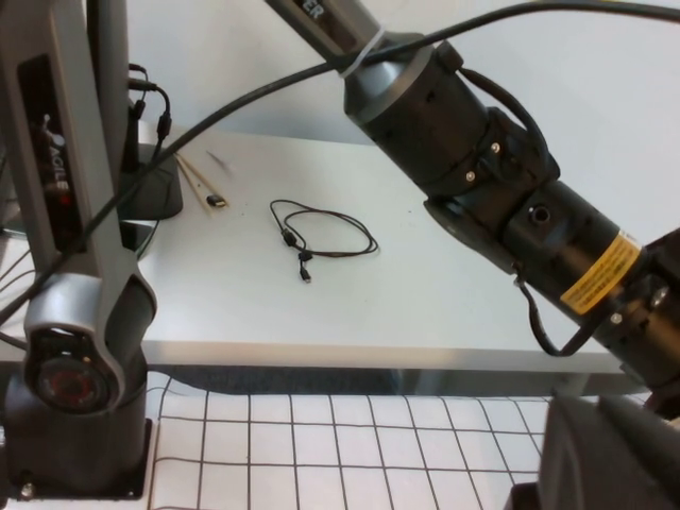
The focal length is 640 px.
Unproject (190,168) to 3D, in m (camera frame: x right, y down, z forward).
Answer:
(-0.225, -0.153, 0.985)

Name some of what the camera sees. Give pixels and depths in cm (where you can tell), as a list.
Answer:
- side table (351,298): 75.4 cm
- loose black cable (320,236)

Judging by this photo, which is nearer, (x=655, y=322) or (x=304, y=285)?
(x=655, y=322)

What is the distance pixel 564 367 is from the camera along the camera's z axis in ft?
2.394

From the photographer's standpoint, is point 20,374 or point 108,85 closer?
point 20,374

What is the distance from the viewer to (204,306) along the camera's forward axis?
702 millimetres

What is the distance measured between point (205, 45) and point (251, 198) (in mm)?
294

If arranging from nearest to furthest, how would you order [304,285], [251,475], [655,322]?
[655,322] < [251,475] < [304,285]

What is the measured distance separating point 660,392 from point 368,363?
0.369m

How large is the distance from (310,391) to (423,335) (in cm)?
14.2

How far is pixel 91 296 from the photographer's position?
402 millimetres

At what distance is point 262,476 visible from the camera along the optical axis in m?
0.545

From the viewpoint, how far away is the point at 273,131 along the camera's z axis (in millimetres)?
1198

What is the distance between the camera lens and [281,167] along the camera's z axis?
3.431ft

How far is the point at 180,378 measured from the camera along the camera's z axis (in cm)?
64.9

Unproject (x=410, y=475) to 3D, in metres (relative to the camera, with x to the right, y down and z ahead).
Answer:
(0.064, 0.182, 0.571)

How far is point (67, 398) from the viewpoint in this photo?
0.416 meters

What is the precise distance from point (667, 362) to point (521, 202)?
0.375 ft
